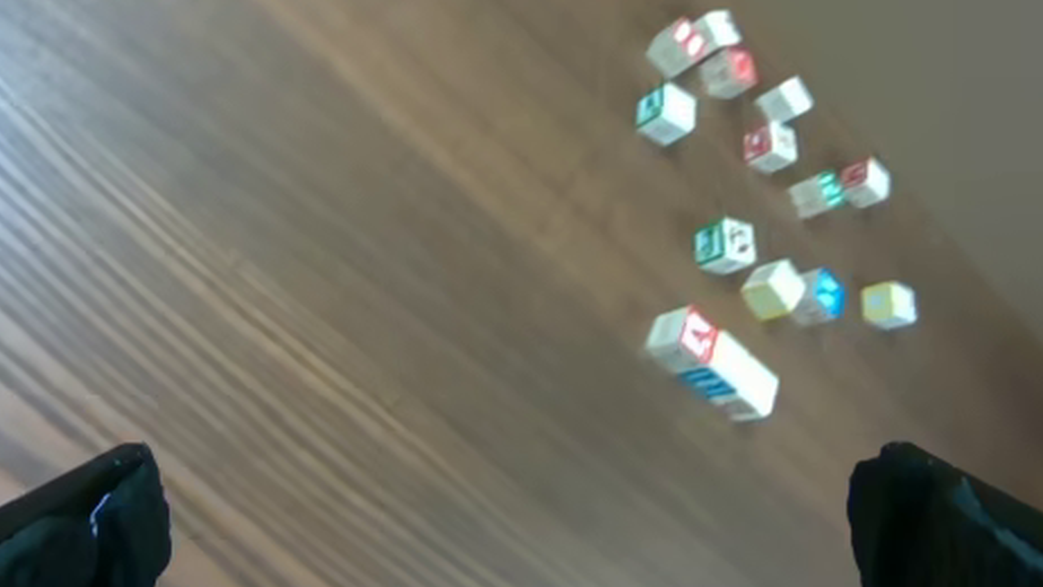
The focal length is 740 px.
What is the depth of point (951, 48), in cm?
64.3
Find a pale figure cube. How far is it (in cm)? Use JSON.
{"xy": [782, 102], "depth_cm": 64.0}
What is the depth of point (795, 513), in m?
0.508
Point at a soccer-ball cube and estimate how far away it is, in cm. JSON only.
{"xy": [728, 235], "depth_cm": 52.3}
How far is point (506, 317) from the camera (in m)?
0.428
